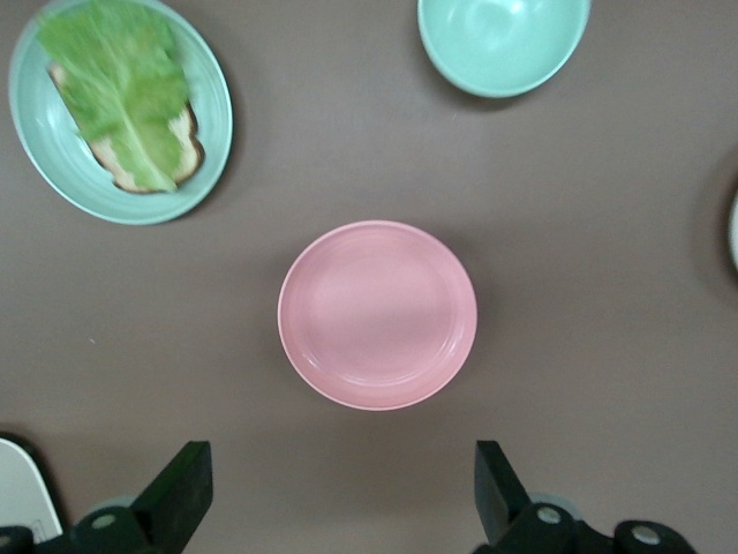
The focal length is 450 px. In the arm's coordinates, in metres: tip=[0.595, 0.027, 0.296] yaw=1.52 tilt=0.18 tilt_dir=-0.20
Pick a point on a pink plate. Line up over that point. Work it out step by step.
Pink plate: at (377, 305)
Spot straight below the gripper: (369, 268)
Gap right in the picture ~ 0.007 m
Gap up in the picture ~ -0.039 m
Picture right, in the arm's axes = (cos(yaw), sin(yaw)) = (cos(1.52), sin(1.52)) = (0.051, 0.999)
Picture up, in the arm's axes = (-sin(yaw), cos(yaw)) = (-0.999, 0.051)
Move = gap right * picture right + gap up * picture up = 0.007 * (0.051, 0.999) + (-0.039) * (-0.999, 0.051) = (0.039, 0.005) m
New position = tip + move = (0.595, 0.027) + (0.039, 0.005) = (0.634, 0.032) m
Length of the move = sqrt(0.039**2 + 0.005**2) = 0.039 m
Lined up before the move (within 0.02 m)? 0.039 >= 0.02, so no
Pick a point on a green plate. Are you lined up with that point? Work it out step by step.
Green plate: at (60, 155)
Spot straight below the gripper: (369, 268)
Gap right in the picture ~ -0.291 m
Gap up in the picture ~ 0.115 m
Picture right, in the arm's axes = (cos(yaw), sin(yaw)) = (cos(1.52), sin(1.52)) = (0.051, 0.999)
Picture up, in the arm's axes = (-sin(yaw), cos(yaw)) = (-0.999, 0.051)
Move = gap right * picture right + gap up * picture up = -0.291 * (0.051, 0.999) + 0.115 * (-0.999, 0.051) = (-0.130, -0.285) m
New position = tip + move = (0.595, 0.027) + (-0.130, -0.285) = (0.465, -0.258) m
Length of the move = sqrt((-0.130)**2 + (-0.285)**2) = 0.313 m
Lined up (within 0.02 m)? 0.313 >= 0.02, so no
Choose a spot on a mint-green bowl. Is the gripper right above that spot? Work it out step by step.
Mint-green bowl: at (496, 49)
Spot straight below the gripper: (369, 268)
Gap right in the picture ~ 0.117 m
Gap up in the picture ~ 0.199 m
Picture right, in the arm's axes = (cos(yaw), sin(yaw)) = (cos(1.52), sin(1.52)) = (0.051, 0.999)
Picture up, in the arm's axes = (-sin(yaw), cos(yaw)) = (-0.999, 0.051)
Move = gap right * picture right + gap up * picture up = 0.117 * (0.051, 0.999) + 0.199 * (-0.999, 0.051) = (-0.193, 0.127) m
New position = tip + move = (0.595, 0.027) + (-0.193, 0.127) = (0.402, 0.154) m
Length of the move = sqrt((-0.193)**2 + 0.127**2) = 0.231 m
Lined up (within 0.02 m)? 0.231 >= 0.02, so no
